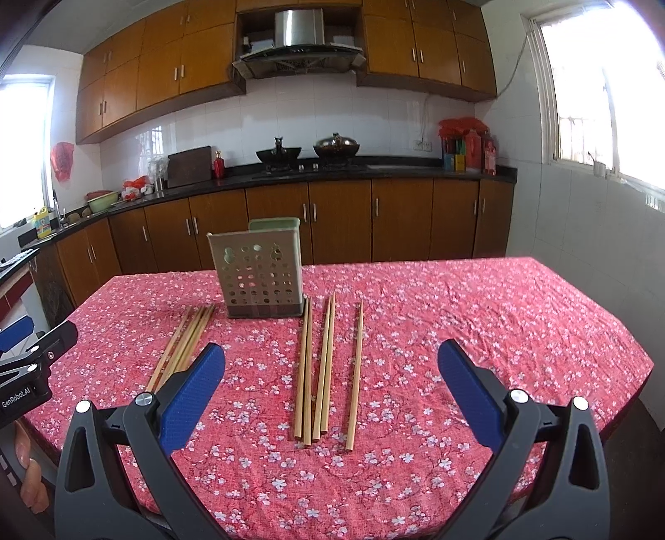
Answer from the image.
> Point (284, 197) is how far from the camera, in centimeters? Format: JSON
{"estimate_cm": 147.1}
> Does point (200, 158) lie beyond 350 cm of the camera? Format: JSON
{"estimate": false}
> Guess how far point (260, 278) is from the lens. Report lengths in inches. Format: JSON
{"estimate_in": 14.6}
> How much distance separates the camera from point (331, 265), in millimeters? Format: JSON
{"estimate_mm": 571}
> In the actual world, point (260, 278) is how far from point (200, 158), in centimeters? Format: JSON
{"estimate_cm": 190.9}
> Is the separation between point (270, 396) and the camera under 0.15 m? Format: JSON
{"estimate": false}
